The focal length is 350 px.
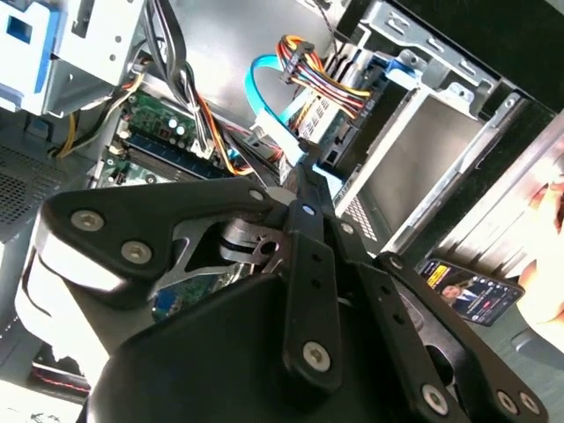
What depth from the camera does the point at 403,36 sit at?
173 mm

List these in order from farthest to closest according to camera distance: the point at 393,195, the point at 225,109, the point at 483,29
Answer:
the point at 225,109 > the point at 393,195 > the point at 483,29

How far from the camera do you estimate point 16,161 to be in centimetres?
31.4

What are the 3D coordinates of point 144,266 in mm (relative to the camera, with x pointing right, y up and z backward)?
(-27, -11, -69)

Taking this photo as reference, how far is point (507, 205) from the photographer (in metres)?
0.42

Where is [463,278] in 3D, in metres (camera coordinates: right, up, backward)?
(0.240, -0.090, -0.454)

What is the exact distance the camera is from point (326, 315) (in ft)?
0.25

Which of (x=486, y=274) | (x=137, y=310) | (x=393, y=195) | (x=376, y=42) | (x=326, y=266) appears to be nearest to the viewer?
(x=137, y=310)

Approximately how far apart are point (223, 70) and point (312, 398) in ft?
1.09

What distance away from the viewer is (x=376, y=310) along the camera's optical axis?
0.279ft

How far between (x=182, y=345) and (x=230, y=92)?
322mm

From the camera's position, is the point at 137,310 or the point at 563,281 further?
the point at 563,281

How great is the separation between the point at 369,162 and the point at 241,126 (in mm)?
183

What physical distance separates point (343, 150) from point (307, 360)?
0.17 metres

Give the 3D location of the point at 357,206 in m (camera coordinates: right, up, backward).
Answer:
(0.070, 0.002, -0.322)

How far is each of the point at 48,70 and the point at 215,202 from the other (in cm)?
15.3

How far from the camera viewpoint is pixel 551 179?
40.0cm

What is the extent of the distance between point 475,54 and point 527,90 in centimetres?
3.7

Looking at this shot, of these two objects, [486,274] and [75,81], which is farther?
[486,274]

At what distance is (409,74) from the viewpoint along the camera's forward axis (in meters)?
0.19

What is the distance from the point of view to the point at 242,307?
0.08 m

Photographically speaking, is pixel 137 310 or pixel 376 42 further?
pixel 376 42

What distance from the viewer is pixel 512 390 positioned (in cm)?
8.4
